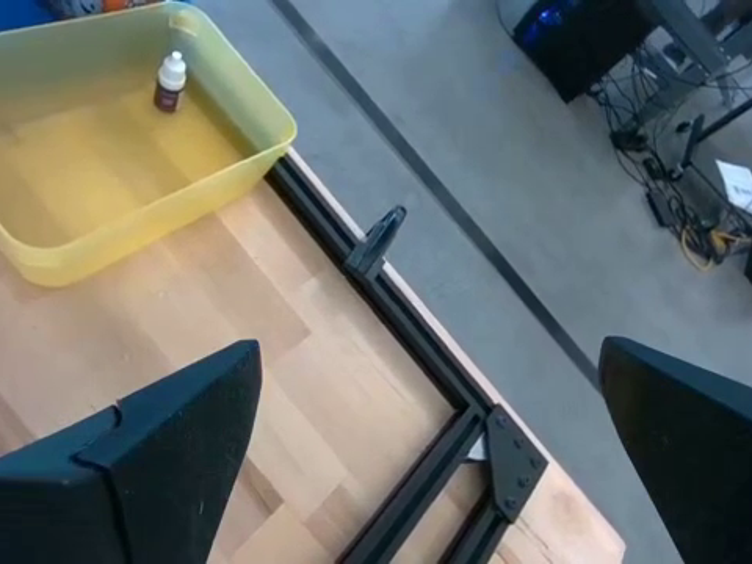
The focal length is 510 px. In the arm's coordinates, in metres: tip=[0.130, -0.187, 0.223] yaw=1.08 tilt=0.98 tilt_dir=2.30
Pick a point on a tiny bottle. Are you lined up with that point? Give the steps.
Tiny bottle: pixel (171, 83)
Where the gripper would land, going straight down: (226, 495)
Gap right in the image: about -0.089 m
Gap up in the image: about 0.254 m
Image right, in the arm's axes = (cos(yaw), sin(yaw)) = (cos(1.08), sin(1.08)) = (0.471, 0.882)
Image up, in the arm's axes = (-sin(yaw), cos(yaw)) = (-0.882, 0.471)
Move = gap right * image right + gap up * image up = -0.089 * (0.471, 0.882) + 0.254 * (-0.882, 0.471) = (-0.266, 0.041) m
Goal = tip + move = (0.130, -0.187) + (-0.266, 0.041) = (-0.136, -0.146) m
Length of the move = sqrt((-0.266)^2 + 0.041^2) = 0.269 m
Lined up (within 0.02 m)? 0.269 >= 0.02, so no
